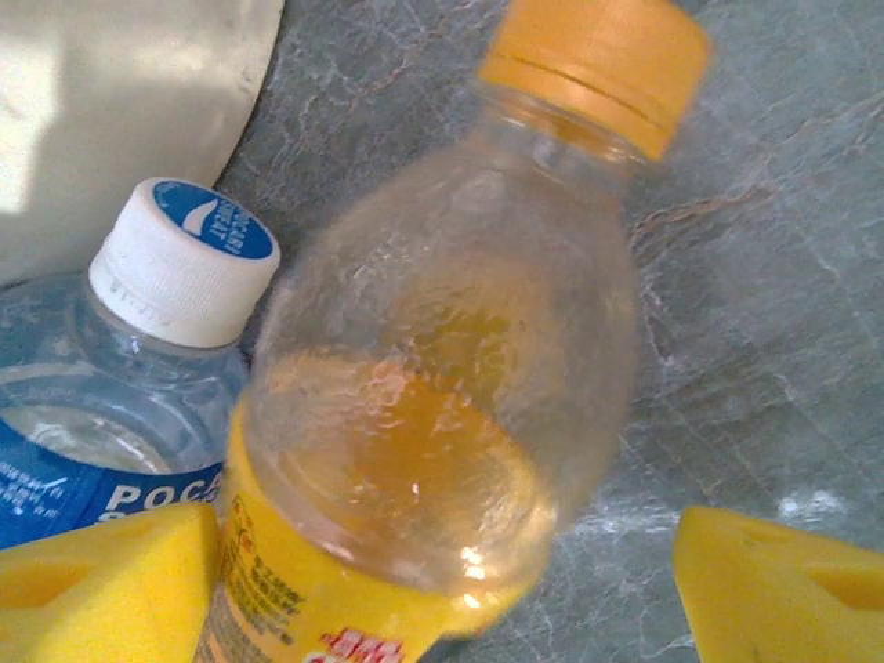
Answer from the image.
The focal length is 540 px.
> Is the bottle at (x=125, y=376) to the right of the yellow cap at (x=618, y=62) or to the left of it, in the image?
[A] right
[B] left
B
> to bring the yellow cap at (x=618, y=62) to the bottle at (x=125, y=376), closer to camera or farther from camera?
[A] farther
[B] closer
A
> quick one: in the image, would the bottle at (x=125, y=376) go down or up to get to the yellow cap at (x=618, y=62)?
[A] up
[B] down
A
